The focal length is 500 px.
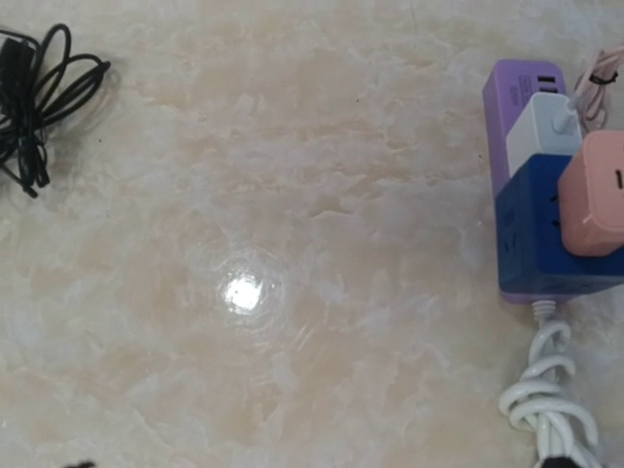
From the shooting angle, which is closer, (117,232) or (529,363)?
(529,363)

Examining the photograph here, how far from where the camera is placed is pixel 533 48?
1.136 ft

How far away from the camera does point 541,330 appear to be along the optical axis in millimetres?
268

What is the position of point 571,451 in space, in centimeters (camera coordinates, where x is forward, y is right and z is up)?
(23.7, 14.3, -11.8)

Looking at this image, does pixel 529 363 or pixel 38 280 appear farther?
pixel 38 280

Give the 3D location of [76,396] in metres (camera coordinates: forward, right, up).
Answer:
(0.295, -0.149, -0.105)

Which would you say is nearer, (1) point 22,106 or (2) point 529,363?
(2) point 529,363

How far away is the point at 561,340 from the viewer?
0.900ft

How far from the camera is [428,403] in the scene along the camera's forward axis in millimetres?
282

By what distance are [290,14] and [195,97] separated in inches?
3.94

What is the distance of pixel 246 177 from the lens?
1.085 ft

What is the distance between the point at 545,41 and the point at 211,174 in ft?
0.891

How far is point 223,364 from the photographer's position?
11.66 inches

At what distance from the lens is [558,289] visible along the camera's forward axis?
0.245 metres

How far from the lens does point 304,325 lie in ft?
0.984

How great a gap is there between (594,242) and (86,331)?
0.970ft

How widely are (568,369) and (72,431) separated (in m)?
0.304

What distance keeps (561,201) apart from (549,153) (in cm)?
4.1

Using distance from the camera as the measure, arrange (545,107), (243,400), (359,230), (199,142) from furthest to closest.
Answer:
(199,142)
(359,230)
(243,400)
(545,107)

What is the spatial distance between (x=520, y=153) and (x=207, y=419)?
0.241 metres

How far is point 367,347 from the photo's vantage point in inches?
11.56

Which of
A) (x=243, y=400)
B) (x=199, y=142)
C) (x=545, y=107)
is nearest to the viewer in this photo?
(x=545, y=107)

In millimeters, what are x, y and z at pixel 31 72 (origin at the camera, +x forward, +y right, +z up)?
(352, -217, 128)
